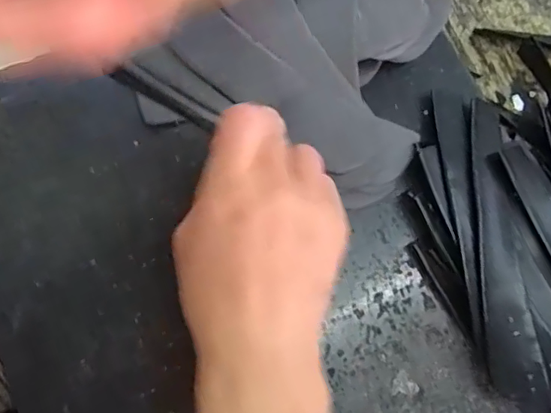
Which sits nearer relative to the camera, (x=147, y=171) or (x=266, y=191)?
(x=266, y=191)

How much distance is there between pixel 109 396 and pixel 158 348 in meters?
0.03

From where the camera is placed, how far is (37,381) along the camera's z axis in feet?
0.88

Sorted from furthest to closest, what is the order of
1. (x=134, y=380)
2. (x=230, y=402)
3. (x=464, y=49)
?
1. (x=464, y=49)
2. (x=134, y=380)
3. (x=230, y=402)

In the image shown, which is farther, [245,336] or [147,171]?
[147,171]

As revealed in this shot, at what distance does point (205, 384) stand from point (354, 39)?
188 mm

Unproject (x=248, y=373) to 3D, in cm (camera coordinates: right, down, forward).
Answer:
(-1.0, 6.4, 20.6)

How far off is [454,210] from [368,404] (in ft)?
0.36

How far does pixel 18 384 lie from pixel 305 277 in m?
0.16

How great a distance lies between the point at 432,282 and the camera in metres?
0.28

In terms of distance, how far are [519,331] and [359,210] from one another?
0.10 metres

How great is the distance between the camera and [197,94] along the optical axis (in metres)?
0.28

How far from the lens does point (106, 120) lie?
0.958 feet

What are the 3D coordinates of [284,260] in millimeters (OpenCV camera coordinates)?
(4, 22, 213)

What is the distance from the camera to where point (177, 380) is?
0.884 feet

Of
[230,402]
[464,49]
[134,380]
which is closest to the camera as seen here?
[230,402]

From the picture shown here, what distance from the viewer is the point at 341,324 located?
0.28 meters

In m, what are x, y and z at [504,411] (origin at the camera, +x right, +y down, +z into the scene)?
(0.117, 0.104, 0.273)

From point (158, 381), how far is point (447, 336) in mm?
152

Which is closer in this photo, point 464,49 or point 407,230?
point 407,230

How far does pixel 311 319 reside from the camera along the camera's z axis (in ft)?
0.71

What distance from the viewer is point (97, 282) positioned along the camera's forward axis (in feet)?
0.91

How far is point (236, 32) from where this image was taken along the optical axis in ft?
0.91
